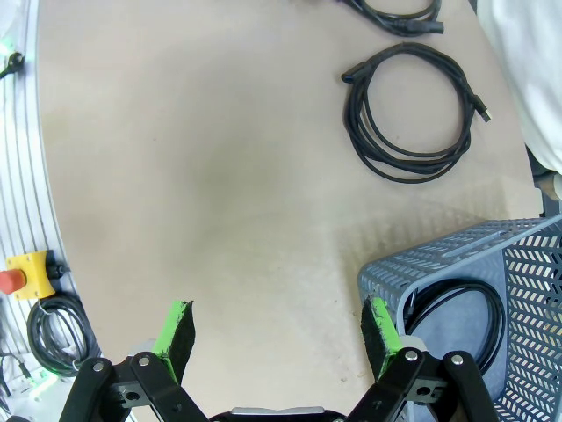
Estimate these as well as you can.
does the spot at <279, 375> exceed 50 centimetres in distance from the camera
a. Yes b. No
b
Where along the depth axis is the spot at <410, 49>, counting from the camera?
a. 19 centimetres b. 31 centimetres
b
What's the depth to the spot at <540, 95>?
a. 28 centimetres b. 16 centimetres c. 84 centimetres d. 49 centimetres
a
